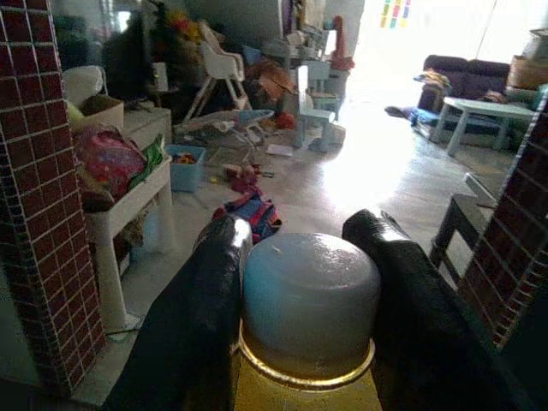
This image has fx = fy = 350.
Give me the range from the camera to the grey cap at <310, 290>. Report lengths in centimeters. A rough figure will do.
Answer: 6 centimeters
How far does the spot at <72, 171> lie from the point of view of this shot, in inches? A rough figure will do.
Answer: 26 inches
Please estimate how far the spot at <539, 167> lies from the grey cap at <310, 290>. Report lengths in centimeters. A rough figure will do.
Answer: 57 centimeters
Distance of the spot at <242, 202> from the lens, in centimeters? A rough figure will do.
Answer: 160 centimeters
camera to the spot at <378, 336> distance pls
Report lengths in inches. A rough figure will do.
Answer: 3 inches
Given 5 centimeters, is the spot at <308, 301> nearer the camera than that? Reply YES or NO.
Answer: NO
